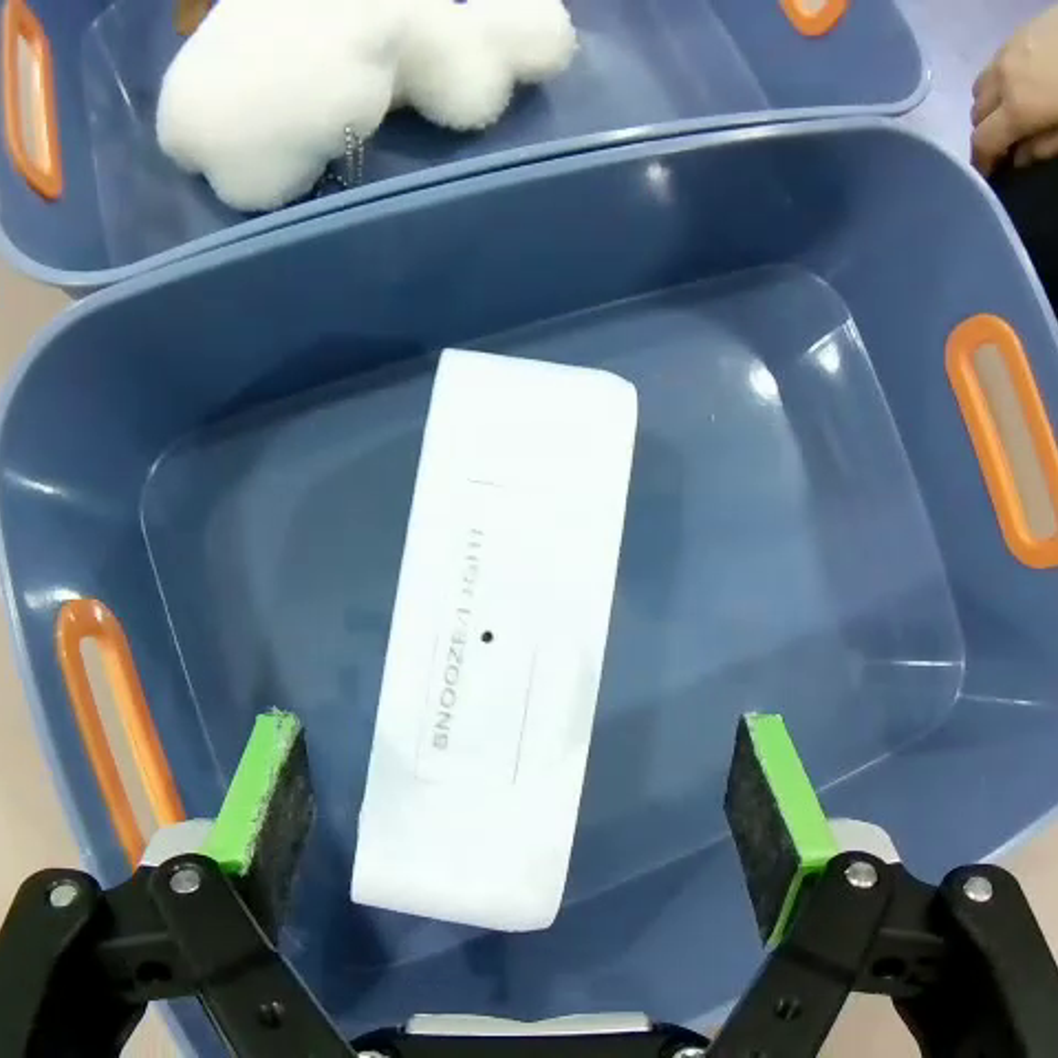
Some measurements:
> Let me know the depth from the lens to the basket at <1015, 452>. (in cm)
21.3
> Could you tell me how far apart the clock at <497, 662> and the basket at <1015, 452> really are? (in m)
0.178
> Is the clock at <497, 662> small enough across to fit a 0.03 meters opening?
No.
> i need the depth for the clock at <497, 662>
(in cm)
16.8
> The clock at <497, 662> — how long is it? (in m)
0.129
